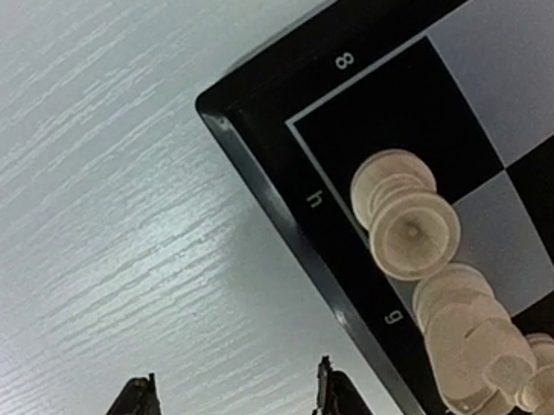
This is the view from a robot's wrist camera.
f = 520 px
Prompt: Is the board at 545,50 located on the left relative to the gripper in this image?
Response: No.

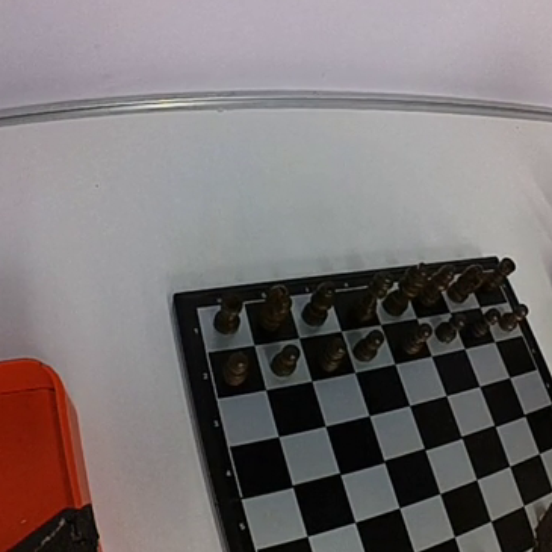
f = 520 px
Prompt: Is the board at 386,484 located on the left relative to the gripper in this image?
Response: No.

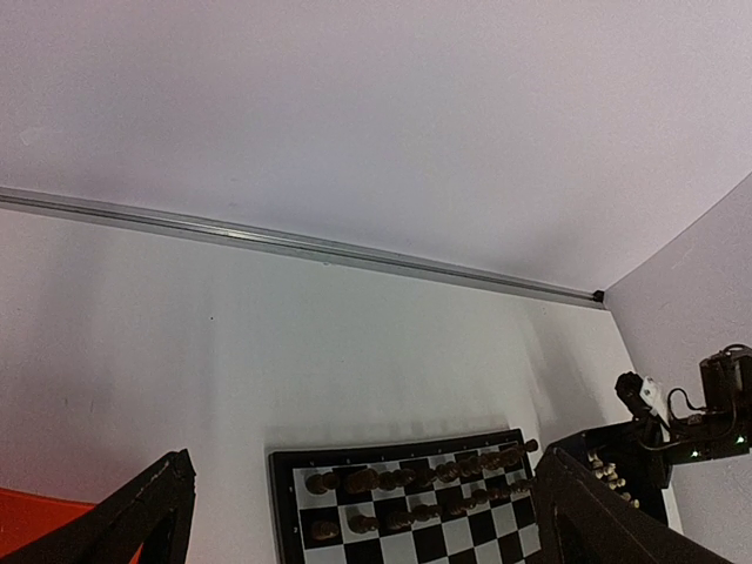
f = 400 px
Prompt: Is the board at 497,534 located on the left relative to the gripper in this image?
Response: No.

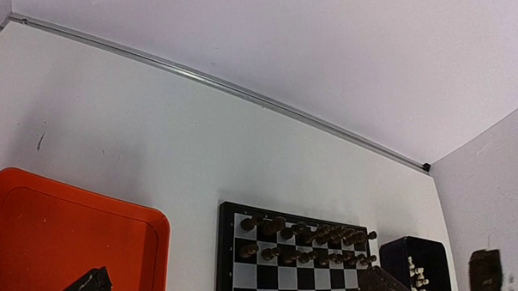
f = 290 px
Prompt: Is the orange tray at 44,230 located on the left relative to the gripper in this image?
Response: Yes.

